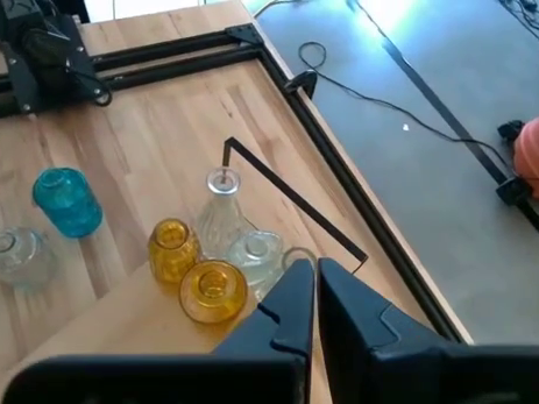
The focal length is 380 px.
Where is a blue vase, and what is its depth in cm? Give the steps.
Location: (65, 199)
Edges: (44, 171), (93, 230)
Apparent span = sqrt((93 - 44)^2 + (230 - 171)^2) = 77 px
Actual span ≈ 10.0 cm
Distance = focal length * actual span / apparent span = 380 * 10.0 / 77 = 49.4 cm
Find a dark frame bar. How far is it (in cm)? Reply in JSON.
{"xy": [239, 36], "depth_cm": 75.2}
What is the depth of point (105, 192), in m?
0.565
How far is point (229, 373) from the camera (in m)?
0.034
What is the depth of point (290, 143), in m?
0.666
